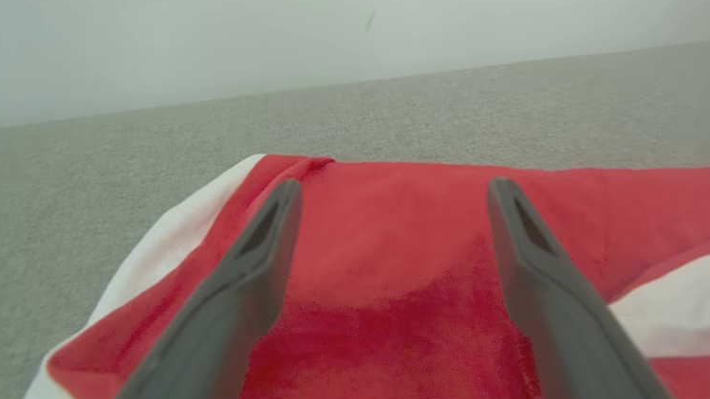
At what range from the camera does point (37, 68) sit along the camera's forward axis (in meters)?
0.43

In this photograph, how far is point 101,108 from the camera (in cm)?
46.8

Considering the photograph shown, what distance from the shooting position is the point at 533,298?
0.257ft

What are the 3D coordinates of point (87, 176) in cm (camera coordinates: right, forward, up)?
(-14.7, 26.5, 1.3)

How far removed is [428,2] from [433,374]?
0.43m

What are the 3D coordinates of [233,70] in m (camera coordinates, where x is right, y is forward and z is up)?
(-0.123, 0.478, 0.132)

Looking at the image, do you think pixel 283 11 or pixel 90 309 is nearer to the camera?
pixel 90 309

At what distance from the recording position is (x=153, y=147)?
0.29 metres

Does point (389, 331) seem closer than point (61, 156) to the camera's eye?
Yes

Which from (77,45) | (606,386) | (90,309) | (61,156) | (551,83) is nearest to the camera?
(606,386)

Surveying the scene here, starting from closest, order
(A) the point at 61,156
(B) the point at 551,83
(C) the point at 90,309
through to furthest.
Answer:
(C) the point at 90,309
(A) the point at 61,156
(B) the point at 551,83

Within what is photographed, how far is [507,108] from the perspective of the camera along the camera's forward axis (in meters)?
0.32

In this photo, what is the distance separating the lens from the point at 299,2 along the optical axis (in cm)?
45.4

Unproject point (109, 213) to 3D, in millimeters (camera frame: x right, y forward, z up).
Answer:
(-122, 239, -7)

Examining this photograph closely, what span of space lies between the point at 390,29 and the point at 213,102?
23.7cm

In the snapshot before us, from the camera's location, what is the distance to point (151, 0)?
423 mm

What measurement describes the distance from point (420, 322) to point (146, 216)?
15.2cm

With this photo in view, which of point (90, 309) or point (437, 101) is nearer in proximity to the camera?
point (90, 309)

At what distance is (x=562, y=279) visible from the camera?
0.08 meters

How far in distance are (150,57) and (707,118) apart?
477 mm

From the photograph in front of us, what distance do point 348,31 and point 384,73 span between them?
2.55 inches

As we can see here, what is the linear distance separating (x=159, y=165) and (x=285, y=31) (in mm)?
251

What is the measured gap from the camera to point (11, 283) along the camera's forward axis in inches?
8.10
